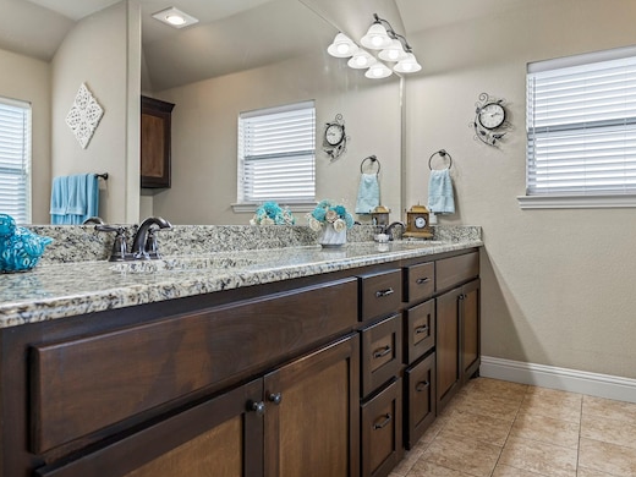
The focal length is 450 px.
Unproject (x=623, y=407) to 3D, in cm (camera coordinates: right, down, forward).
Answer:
(165, 92, 236)

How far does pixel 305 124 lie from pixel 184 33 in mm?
846

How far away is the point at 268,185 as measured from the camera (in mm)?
2061

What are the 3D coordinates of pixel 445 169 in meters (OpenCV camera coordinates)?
(0.85, -0.46, 2.92)

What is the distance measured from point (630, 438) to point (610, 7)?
7.44 ft

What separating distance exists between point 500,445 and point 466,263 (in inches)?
38.5

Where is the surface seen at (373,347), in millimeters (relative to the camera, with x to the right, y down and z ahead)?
(193, 376, 1534)

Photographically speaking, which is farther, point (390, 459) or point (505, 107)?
point (505, 107)

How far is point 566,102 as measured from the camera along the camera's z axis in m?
2.57

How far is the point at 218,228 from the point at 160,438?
104 centimetres

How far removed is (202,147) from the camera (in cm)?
175

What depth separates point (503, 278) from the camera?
2786mm

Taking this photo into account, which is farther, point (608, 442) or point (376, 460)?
point (608, 442)

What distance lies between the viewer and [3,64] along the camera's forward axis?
1162 mm

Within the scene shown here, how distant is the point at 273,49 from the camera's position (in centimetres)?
213

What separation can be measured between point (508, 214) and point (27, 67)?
8.22ft

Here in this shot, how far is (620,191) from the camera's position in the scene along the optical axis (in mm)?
2430

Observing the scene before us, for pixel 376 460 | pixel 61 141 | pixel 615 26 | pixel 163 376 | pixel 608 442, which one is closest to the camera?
pixel 163 376

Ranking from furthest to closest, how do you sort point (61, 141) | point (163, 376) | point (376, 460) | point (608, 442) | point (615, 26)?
point (615, 26), point (608, 442), point (376, 460), point (61, 141), point (163, 376)

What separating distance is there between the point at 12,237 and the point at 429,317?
1581 mm

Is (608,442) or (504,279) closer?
(608,442)

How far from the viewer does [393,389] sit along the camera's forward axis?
5.41 feet

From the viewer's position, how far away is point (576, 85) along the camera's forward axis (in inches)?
100
